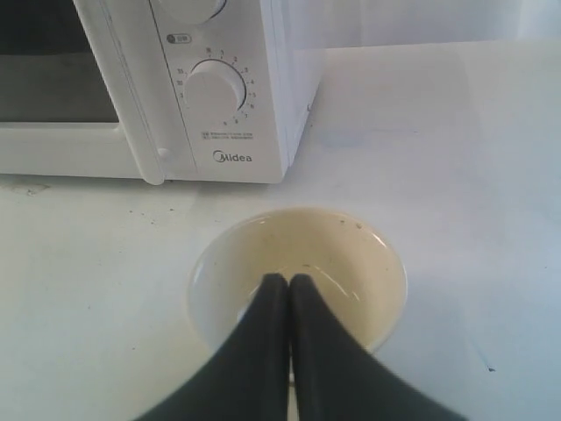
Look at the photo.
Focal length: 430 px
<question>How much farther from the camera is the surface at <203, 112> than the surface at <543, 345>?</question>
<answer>about 8.8 centimeters</answer>
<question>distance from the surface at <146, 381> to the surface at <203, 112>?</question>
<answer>about 19.7 centimeters</answer>
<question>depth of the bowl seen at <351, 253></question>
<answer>about 29.6 centimeters</answer>
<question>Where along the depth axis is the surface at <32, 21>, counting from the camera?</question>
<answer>about 35.0 centimeters</answer>
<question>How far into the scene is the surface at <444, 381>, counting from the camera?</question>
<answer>about 24.7 centimeters</answer>
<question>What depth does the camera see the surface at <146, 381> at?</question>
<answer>about 26.8 centimeters</answer>
